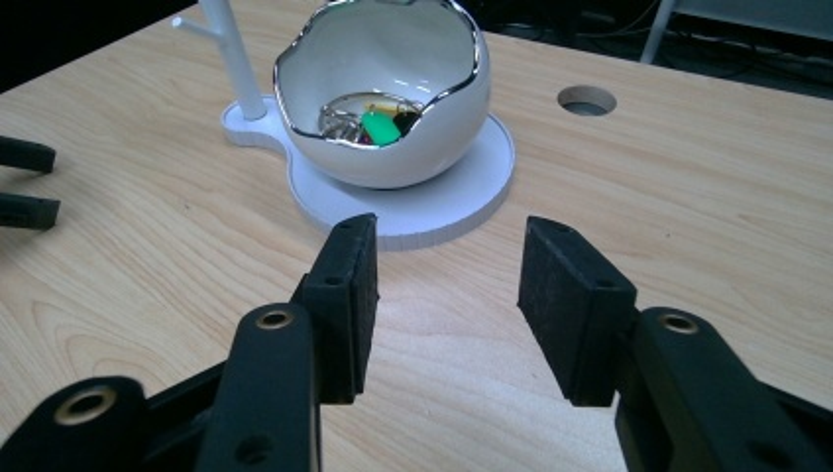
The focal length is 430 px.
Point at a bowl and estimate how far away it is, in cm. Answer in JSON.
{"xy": [384, 77], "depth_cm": 32.4}
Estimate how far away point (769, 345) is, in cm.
21.7
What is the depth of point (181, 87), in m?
0.44
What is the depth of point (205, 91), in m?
0.43
